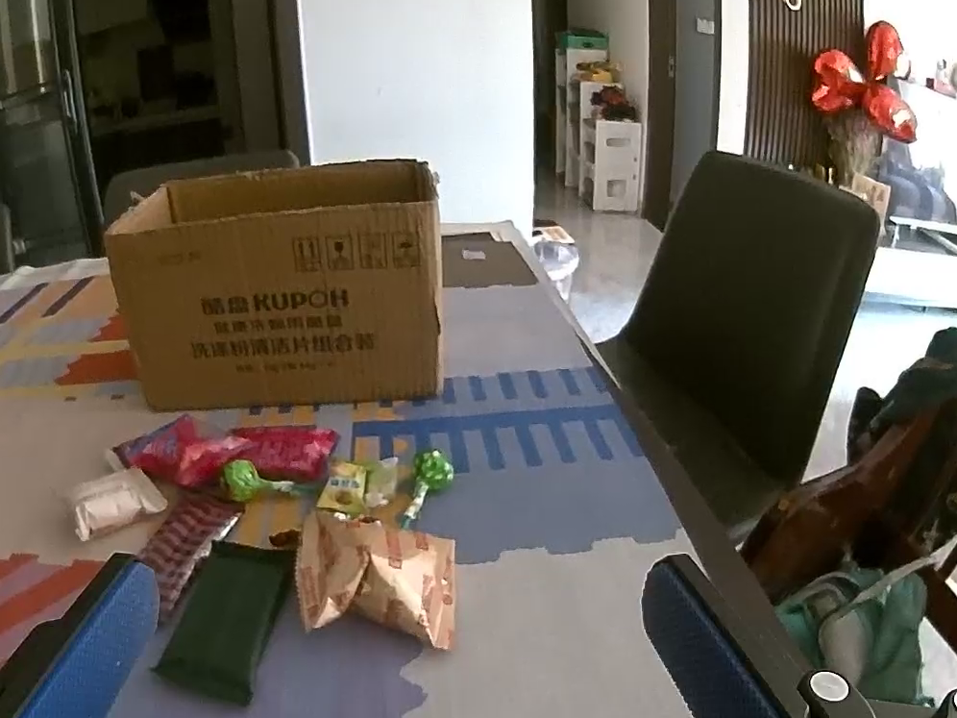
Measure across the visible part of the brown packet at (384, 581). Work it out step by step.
Actual size ≈ 7.7 cm
Endpoints: (296, 567), (454, 592)
Apparent size = √((454 - 296)² + (592 - 567)²) = 160 px
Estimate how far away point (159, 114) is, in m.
3.262
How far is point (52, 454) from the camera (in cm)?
39.8
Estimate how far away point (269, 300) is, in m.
0.390
